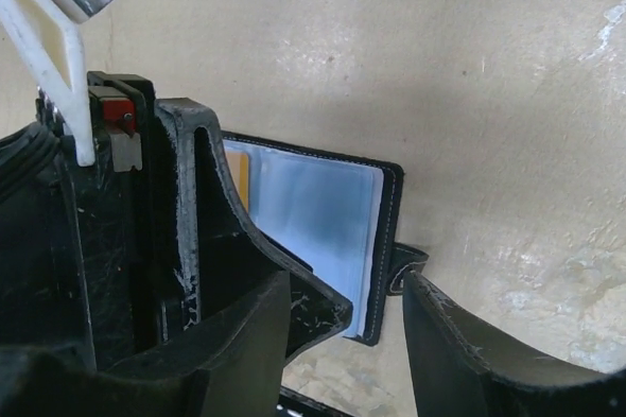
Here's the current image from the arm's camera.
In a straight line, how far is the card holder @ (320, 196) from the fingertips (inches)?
Approximately 4.1 inches
